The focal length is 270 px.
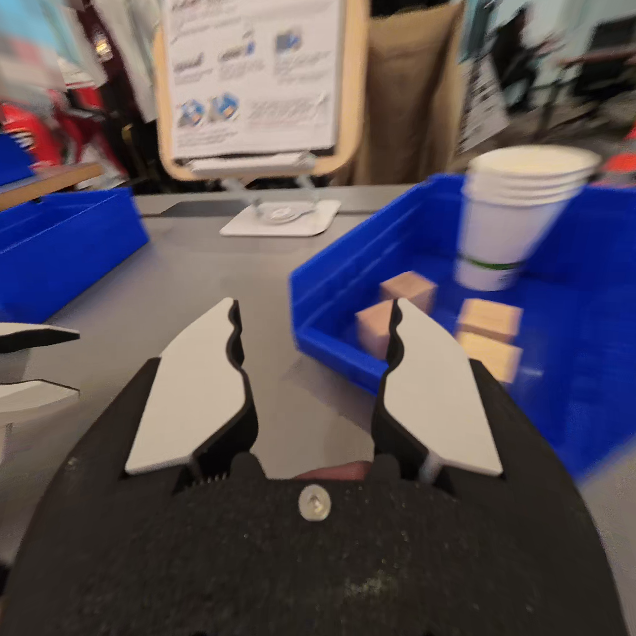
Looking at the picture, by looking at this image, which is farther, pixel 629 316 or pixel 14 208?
pixel 14 208

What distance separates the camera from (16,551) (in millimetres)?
185

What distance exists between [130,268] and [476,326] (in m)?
0.553

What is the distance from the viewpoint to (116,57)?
5.047ft

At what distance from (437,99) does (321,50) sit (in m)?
1.075

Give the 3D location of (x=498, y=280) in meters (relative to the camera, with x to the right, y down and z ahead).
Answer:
(0.210, -0.044, 0.310)

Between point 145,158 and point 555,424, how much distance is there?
6.000ft

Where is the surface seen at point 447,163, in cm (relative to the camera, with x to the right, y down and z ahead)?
(61.9, -73.9, 127.3)

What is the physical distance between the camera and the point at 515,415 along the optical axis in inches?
2.76

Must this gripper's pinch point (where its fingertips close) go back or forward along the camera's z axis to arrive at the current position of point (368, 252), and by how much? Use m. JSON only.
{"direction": "forward", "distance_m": 0.149}

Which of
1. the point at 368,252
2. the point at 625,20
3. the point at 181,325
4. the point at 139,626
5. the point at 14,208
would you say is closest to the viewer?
the point at 139,626

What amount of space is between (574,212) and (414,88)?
4.004ft

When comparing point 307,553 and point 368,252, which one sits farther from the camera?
point 368,252

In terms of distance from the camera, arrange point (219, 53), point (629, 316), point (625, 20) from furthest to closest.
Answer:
point (625, 20) > point (219, 53) > point (629, 316)

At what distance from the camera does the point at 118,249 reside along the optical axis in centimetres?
49.5

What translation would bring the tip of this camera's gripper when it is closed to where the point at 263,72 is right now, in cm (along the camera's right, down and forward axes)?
(-7.8, -35.0, 24.7)

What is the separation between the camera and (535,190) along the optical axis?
0.241 meters

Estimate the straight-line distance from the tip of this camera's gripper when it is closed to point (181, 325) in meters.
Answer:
0.272

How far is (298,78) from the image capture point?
38.1 cm

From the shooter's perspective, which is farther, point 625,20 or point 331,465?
point 625,20

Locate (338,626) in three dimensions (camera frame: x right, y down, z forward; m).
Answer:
(0.003, 0.042, 0.037)

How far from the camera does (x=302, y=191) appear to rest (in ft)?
2.282

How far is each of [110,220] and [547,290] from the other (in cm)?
67.1

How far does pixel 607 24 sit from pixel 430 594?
5.337 metres

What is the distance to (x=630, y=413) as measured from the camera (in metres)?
0.126

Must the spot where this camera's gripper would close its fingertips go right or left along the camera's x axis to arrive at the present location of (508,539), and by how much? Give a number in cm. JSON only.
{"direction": "right", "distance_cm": 3.5}

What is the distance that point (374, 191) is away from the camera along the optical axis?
24.91 inches
